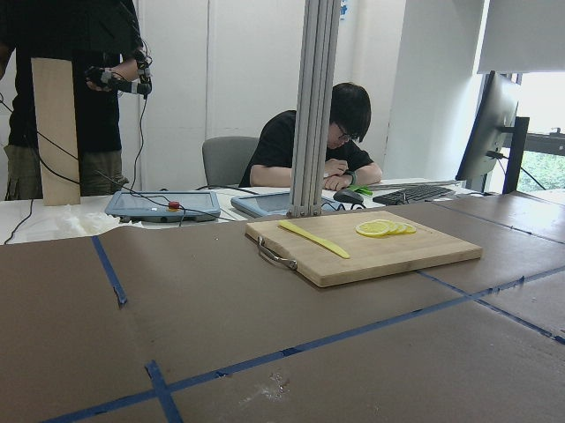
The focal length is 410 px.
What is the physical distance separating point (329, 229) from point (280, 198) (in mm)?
577

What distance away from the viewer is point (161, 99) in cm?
249.0

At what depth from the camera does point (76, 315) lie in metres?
0.429

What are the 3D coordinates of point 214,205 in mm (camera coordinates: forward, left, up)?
(1153, 191, 23)

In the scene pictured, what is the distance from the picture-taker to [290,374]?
0.364 m

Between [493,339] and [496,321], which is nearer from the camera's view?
[493,339]

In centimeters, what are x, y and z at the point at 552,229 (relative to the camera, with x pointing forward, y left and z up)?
(89.7, -59.0, -3.5)

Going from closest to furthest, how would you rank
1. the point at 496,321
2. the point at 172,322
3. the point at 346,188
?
the point at 172,322 < the point at 496,321 < the point at 346,188

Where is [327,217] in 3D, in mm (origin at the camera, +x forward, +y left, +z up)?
(793, -85, -7)

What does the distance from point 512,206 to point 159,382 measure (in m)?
1.050

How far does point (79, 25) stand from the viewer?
1076 mm

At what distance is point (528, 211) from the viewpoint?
1.050 metres

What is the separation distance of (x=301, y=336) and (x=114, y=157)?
1398 millimetres

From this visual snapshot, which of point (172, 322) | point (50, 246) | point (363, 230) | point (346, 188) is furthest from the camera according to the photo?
point (346, 188)

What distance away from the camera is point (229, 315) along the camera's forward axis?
0.452 m

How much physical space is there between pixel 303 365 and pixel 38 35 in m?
1.100

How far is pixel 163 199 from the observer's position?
1.192 meters

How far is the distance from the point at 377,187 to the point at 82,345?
144.8cm

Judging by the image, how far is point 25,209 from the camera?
1.102 m

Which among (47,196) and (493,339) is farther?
(47,196)

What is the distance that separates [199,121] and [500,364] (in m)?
2.491

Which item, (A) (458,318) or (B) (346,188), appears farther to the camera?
(B) (346,188)

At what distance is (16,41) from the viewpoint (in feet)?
3.373
